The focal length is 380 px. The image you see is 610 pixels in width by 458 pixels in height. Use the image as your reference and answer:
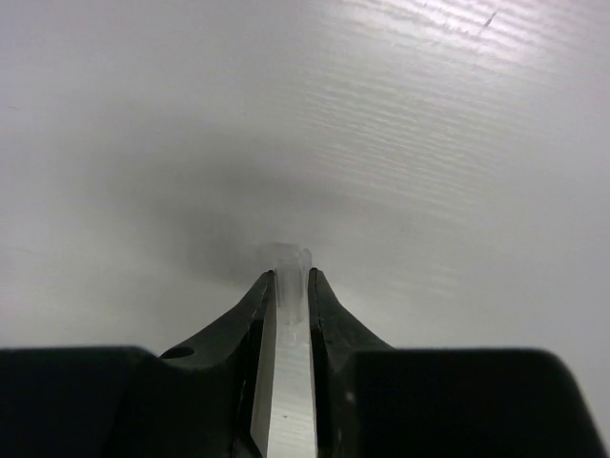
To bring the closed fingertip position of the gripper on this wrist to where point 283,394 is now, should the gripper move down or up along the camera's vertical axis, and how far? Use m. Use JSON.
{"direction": "down", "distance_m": 0.061}

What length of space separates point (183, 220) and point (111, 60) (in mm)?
63

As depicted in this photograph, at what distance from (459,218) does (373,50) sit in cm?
7.4

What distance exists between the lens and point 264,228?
154 mm

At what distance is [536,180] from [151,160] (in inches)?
5.98

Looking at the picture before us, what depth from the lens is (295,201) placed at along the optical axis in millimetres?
151

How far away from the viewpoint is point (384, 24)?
0.424 ft

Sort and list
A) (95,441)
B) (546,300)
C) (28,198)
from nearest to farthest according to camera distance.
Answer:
(95,441) → (28,198) → (546,300)

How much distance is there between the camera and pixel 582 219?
0.156 m

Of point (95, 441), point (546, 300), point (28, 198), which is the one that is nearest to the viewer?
point (95, 441)

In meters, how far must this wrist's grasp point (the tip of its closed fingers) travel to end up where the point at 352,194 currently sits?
0.041

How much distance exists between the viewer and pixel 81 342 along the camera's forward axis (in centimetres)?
17.2

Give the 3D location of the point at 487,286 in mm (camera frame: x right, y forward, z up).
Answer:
(80, 165, -24)

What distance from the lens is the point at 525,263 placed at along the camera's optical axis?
16.2 centimetres

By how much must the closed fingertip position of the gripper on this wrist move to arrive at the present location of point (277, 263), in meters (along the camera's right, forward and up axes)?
(-0.007, 0.008, 0.006)

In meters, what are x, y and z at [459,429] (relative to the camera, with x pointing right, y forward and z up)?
(0.012, 0.030, -0.016)

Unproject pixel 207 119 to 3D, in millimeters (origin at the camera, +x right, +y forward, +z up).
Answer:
(-37, 139, 41)

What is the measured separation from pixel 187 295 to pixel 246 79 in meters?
0.093

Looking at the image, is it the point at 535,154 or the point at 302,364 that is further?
the point at 302,364

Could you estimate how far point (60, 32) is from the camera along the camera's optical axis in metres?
0.128

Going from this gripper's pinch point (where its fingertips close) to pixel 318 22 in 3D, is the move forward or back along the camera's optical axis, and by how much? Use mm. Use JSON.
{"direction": "back", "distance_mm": 20}

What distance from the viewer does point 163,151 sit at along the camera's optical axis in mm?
143

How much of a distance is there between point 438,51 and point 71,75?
0.131 meters

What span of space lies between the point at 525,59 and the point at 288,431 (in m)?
0.196

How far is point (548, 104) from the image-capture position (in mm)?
139

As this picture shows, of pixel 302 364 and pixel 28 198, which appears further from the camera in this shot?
pixel 302 364

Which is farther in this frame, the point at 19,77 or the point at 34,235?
the point at 34,235
